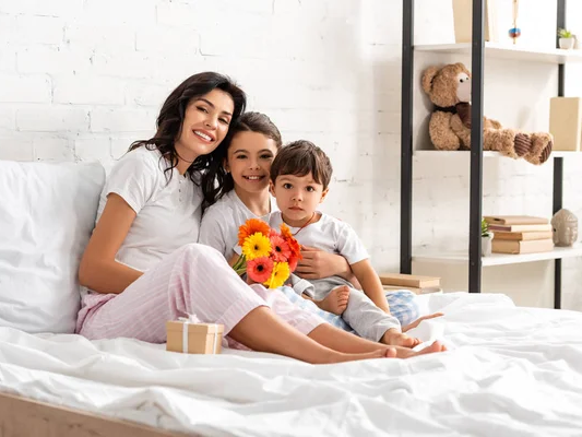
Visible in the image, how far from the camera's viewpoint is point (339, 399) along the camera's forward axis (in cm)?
157

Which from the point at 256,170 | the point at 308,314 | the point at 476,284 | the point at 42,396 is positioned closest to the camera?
the point at 42,396

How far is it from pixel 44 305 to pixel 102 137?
71cm

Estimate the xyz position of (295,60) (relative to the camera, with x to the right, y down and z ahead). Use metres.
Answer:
(0.02, -0.56, 3.40)

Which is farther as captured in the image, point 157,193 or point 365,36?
point 365,36

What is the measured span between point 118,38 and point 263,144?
22.7 inches

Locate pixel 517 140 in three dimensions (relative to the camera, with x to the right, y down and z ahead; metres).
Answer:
(0.85, -0.29, 3.62)

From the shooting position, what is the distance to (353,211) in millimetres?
3622

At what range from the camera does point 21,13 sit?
2.59 metres

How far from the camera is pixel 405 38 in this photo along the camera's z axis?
3.65 m

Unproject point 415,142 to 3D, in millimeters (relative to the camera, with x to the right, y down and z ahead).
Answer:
(483, -295, 3728)

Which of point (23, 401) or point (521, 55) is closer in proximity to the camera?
point (23, 401)

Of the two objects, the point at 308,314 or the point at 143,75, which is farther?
the point at 143,75

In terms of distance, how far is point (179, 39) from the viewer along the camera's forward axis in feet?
9.92

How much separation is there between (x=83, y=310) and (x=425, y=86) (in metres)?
1.88

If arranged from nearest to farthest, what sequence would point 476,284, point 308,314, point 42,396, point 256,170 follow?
point 42,396 < point 308,314 < point 256,170 < point 476,284

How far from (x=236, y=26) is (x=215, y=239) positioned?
93 cm

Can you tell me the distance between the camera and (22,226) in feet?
7.54

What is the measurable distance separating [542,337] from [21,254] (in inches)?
48.4

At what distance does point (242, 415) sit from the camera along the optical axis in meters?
1.56

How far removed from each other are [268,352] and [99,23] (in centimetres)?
125

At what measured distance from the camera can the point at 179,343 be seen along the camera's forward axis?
197cm

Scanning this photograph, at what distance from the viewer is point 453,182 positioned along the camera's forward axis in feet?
12.9
